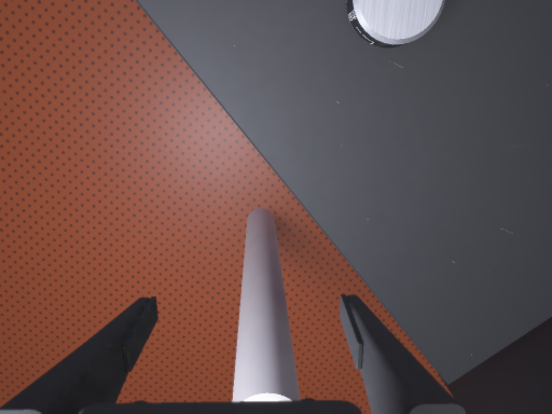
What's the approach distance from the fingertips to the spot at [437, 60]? 10.9 inches from the fingertips.
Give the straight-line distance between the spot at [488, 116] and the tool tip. I estimate 14.7 inches.
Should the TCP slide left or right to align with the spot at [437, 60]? Right, I think.
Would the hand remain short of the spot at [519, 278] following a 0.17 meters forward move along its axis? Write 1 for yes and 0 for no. 1
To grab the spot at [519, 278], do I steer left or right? The spot at [519, 278]? right.
